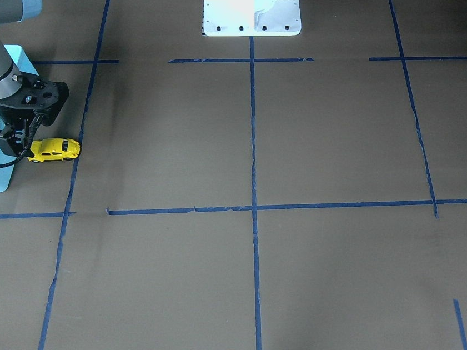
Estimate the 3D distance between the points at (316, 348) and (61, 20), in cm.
101.9
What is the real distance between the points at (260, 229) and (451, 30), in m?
0.77
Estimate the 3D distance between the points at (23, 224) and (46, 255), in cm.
8.6
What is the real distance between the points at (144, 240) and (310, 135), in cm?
43.6
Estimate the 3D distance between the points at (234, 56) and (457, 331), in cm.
80.6
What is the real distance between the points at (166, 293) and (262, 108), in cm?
46.7
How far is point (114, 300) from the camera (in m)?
0.75
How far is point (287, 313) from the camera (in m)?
0.75
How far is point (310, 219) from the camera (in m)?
0.83
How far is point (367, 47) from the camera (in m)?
1.03
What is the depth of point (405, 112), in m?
0.95
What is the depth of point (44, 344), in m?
0.71
